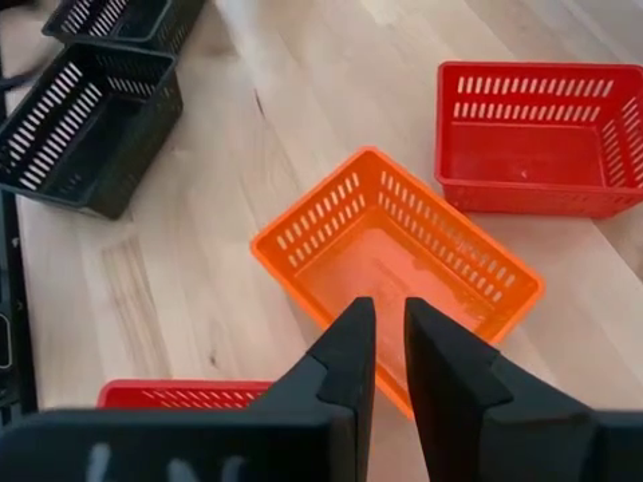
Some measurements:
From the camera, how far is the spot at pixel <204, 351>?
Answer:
31.4 centimetres.
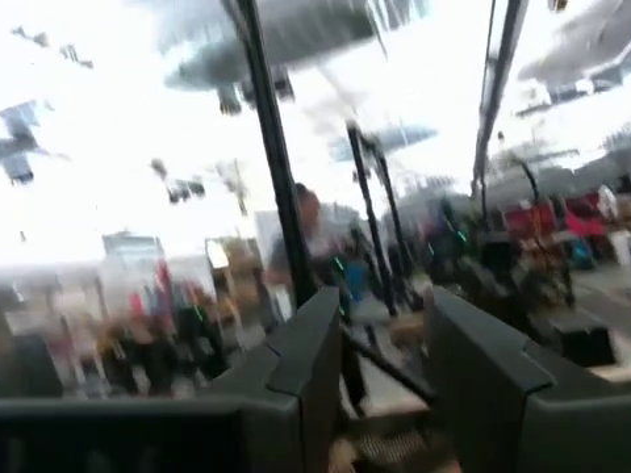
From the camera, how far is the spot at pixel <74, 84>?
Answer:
316.4 centimetres.
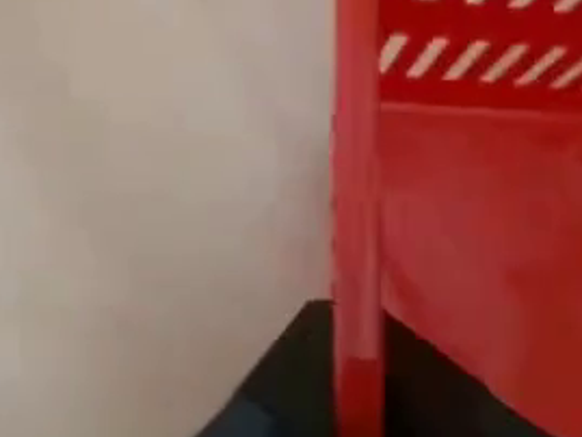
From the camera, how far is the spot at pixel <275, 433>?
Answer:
6.4 centimetres.
